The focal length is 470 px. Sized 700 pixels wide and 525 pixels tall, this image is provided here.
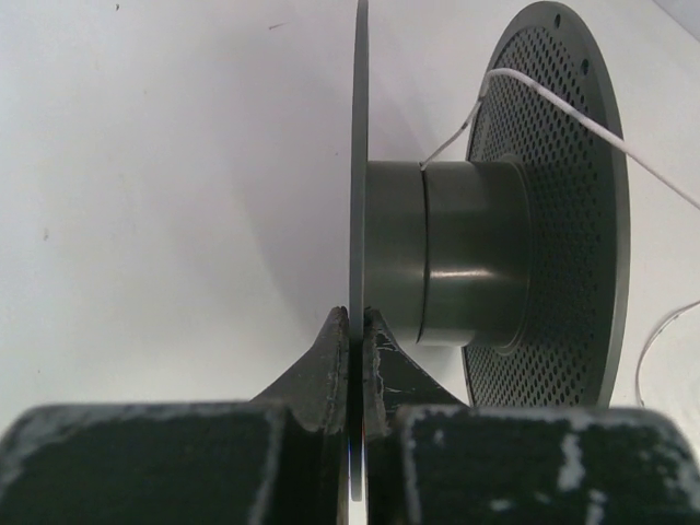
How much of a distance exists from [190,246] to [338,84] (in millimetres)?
156

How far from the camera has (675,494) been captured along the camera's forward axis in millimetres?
30

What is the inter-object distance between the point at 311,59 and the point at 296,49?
0.014m

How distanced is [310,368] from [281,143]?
26.3 centimetres

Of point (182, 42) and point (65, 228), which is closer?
point (65, 228)

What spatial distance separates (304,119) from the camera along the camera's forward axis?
337 mm

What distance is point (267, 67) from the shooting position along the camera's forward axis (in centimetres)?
34.7

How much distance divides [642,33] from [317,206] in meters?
0.271

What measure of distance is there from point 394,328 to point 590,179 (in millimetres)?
81

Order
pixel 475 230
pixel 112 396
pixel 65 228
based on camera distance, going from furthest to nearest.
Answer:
pixel 65 228, pixel 112 396, pixel 475 230

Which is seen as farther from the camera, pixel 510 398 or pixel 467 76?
pixel 467 76

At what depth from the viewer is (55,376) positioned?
308mm

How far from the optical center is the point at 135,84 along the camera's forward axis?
0.349m

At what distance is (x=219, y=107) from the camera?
13.47 inches

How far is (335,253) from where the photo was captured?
0.315 metres

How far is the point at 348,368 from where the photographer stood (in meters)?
0.100

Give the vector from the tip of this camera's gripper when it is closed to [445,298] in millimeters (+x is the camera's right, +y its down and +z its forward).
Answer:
(31, -6, 15)

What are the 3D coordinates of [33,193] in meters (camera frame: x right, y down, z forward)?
(-0.223, -0.049, 0.335)

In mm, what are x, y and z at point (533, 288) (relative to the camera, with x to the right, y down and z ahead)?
(63, 9, 159)

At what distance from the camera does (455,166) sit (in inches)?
6.89

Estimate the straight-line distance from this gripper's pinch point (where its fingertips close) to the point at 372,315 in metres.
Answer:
0.013

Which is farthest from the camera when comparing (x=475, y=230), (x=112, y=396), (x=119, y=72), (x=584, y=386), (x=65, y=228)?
(x=119, y=72)

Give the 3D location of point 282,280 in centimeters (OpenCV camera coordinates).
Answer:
(-4.4, 1.2, 31.3)

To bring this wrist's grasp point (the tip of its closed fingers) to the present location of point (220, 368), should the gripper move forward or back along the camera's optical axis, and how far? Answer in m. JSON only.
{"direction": "forward", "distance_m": 0.154}

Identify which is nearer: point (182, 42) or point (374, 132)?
point (374, 132)

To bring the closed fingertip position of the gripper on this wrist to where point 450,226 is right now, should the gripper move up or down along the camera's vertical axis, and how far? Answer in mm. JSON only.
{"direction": "up", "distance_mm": 31}

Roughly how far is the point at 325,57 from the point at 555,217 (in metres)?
0.257
